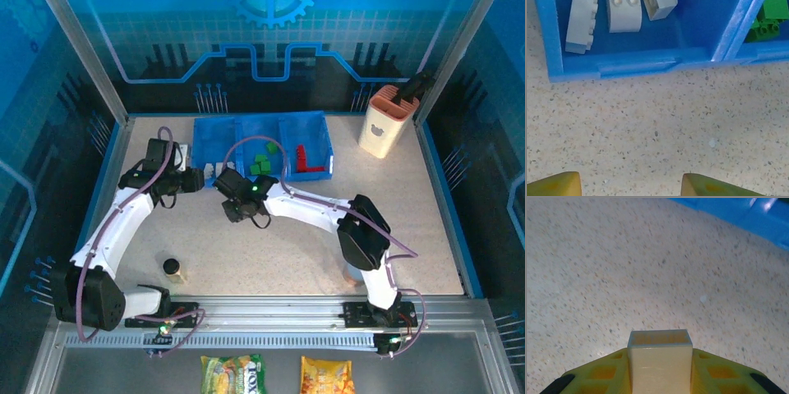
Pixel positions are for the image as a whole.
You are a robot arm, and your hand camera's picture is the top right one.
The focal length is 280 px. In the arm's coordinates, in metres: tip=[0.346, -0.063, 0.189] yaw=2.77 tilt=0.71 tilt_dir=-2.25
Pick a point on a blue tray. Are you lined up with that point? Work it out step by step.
Blue tray: pixel (633, 63)
Where the gripper would land if lowered straight down: (585, 159)
Offset right in the picture ≈ 0.033 m
Offset up in the picture ≈ 0.080 m
Picture right, in the arm's axes = (cos(yaw), sin(yaw)) = (cos(2.77), sin(2.77)) = (-0.932, 0.363)
Picture up, in the arm's axes = (-sin(yaw), cos(yaw)) = (-0.363, -0.932)
Move = offset right × picture right + offset up × picture up = 0.033 × (-0.932, 0.363) + 0.080 × (-0.363, -0.932) = (-0.060, -0.063) m
Target = tip + move = (0.346, -0.063) + (-0.060, -0.063) = (0.286, -0.126) m
Length of the move = √((-0.060)² + (-0.063)²) = 0.087 m
Lined up (within 0.02 m)? 0.087 ≥ 0.02, so no
